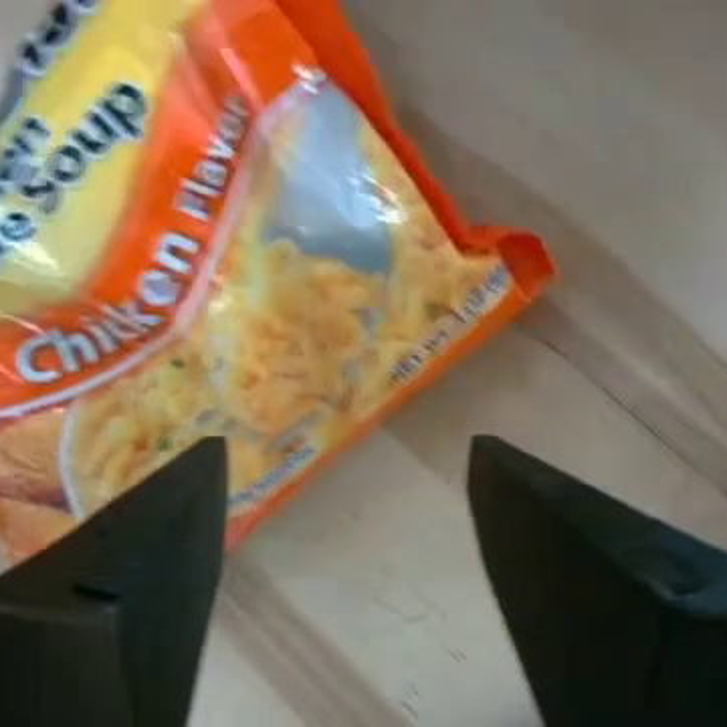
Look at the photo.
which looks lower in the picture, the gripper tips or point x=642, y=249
the gripper tips
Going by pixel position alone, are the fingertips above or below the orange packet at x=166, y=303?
below
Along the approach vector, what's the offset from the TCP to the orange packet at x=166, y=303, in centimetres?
2.0 cm
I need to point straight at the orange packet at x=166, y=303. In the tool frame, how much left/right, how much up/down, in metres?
0.035 m left, then 0.023 m up
